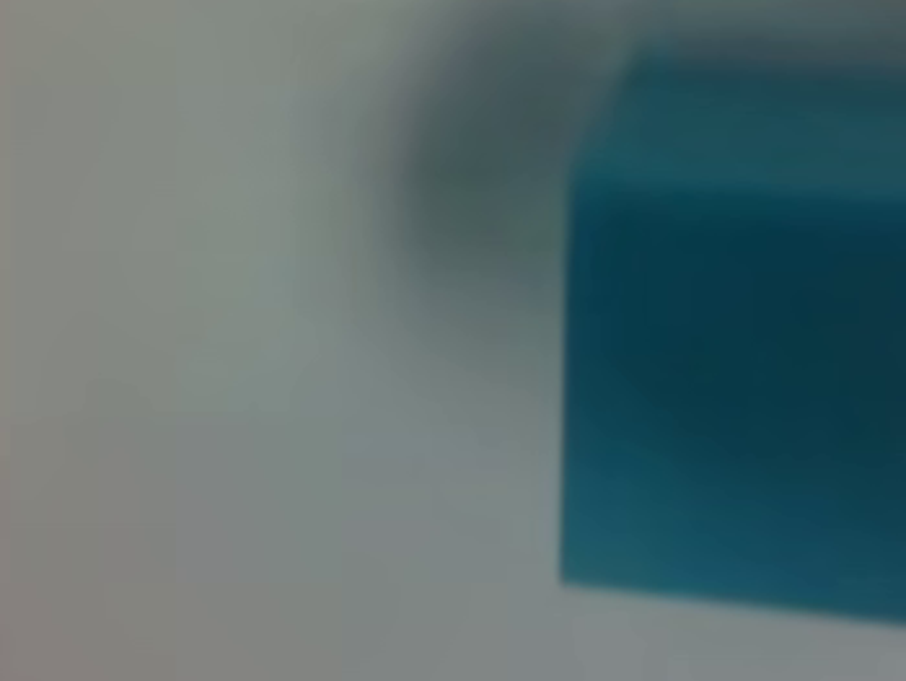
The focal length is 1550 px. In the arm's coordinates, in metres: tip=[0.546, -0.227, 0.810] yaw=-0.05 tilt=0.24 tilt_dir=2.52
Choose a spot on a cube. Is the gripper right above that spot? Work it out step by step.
Cube: pixel (795, 340)
Where the gripper would land: (602, 492)
Error right in the picture ≈ 0.016 m
Error up in the picture ≈ 0.016 m
Picture right, in the arm's axes = (cos(yaw), sin(yaw)) = (cos(-0.05), sin(-0.05)) = (0.999, -0.050)
Picture up, in the arm's axes = (-sin(yaw), cos(yaw)) = (0.050, 0.999)
Move = error right × picture right + error up × picture up = 0.016 × (0.999, -0.050) + 0.016 × (0.050, 0.999) = (0.017, 0.015) m
Target = tip + move = (0.546, -0.227) + (0.017, 0.015) = (0.563, -0.212) m
Distance to move = √(0.017² + 0.015²) = 0.023 m
Lined up (within 0.02 m)? 0.023 ≥ 0.02, so no
